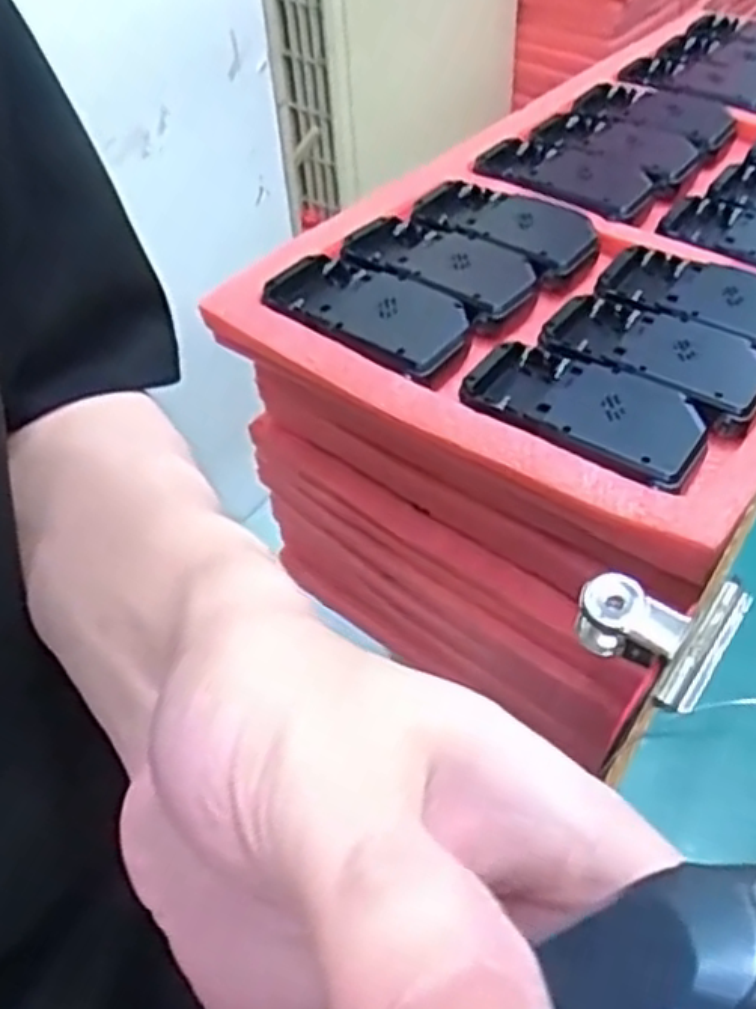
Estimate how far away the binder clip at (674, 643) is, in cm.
28.6
